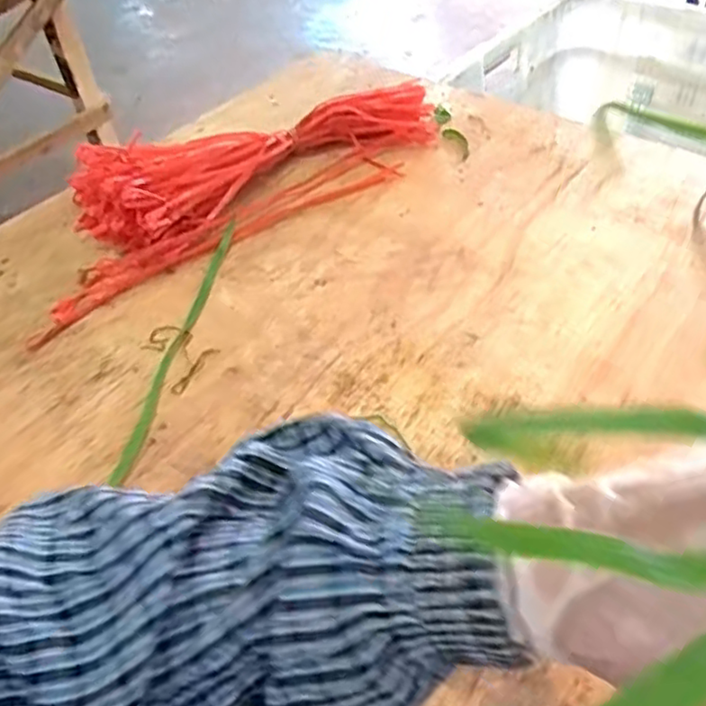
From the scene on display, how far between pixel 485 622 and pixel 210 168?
501 millimetres

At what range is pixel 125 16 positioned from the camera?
6.879ft

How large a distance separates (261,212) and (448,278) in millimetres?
180

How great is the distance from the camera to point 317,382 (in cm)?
45.5

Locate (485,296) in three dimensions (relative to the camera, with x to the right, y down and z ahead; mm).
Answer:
(99, -42, 496)

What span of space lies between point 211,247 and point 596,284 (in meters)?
0.309

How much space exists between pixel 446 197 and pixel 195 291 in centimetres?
23.1

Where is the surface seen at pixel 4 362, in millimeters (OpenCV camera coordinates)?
(-254, 7, 495)

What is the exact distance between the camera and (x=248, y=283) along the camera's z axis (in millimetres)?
531

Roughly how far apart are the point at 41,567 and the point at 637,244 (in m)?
0.471

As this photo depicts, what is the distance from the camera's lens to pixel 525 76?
103.0 centimetres

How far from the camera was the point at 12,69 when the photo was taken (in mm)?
1139

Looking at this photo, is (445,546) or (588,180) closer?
(445,546)

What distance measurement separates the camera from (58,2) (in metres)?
1.144

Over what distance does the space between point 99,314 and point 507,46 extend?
756mm

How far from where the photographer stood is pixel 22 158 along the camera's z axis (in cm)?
122.1

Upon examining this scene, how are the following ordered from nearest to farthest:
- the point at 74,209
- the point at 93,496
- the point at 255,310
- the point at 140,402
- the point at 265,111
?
1. the point at 93,496
2. the point at 140,402
3. the point at 255,310
4. the point at 74,209
5. the point at 265,111

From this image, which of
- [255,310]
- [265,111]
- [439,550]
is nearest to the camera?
[439,550]

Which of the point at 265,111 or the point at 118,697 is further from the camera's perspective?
the point at 265,111

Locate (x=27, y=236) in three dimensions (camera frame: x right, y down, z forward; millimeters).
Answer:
(-274, -99, 571)

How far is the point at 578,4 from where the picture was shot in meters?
1.030

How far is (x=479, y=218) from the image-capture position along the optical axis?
566 millimetres

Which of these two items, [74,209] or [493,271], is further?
[74,209]
